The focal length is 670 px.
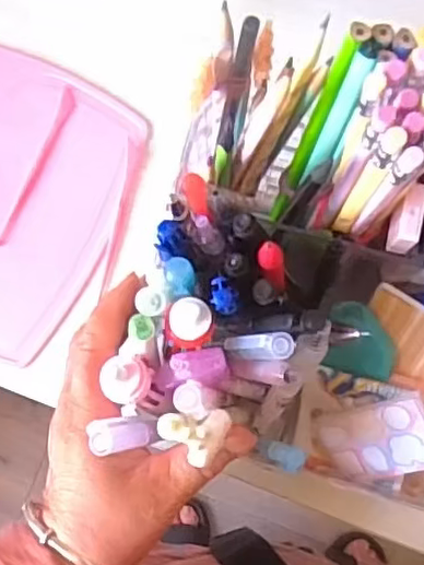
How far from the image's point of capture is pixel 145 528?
0.917 feet

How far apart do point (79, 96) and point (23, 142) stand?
4.4 centimetres

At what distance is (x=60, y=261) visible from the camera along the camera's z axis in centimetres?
41.4

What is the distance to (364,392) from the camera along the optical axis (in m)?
0.33

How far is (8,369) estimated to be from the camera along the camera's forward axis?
1.310ft

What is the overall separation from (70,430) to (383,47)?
0.19 meters

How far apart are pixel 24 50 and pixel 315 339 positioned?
285mm

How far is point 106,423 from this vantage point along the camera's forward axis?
0.27 m

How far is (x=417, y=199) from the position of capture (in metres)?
0.30

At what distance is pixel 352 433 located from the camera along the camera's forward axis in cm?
34.1

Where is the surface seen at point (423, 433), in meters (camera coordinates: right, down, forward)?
(0.101, 0.073, 0.320)

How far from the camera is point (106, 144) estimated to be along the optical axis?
428 millimetres

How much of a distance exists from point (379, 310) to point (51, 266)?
0.642 ft

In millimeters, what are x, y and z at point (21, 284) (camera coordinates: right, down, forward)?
(-116, 3, 411)

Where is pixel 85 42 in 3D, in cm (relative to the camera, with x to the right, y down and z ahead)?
(-8.0, -14.6, 45.6)

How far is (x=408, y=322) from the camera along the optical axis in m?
0.33

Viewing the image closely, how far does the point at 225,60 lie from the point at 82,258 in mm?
181

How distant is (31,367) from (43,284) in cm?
5.1
